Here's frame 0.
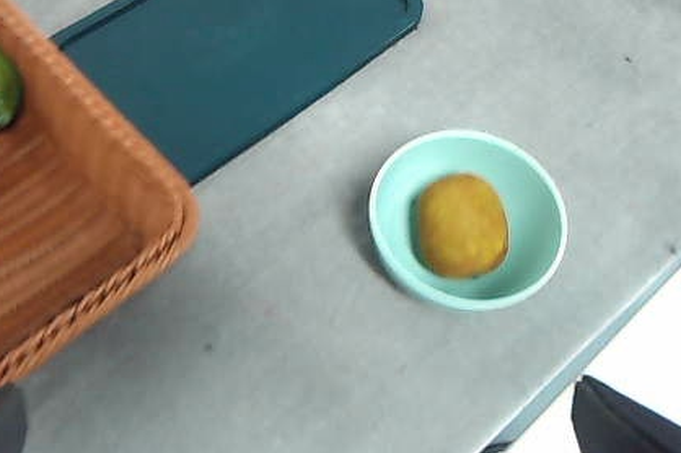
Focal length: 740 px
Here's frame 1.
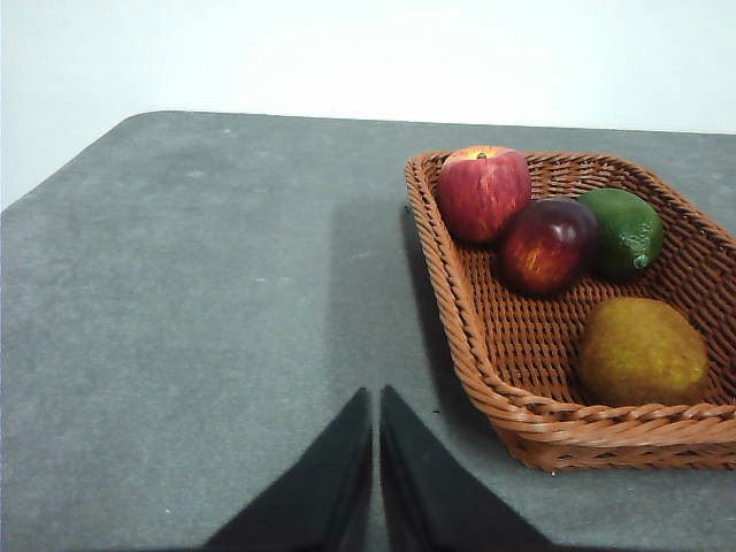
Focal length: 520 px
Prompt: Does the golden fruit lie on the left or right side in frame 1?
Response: right

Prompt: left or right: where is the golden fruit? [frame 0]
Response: right

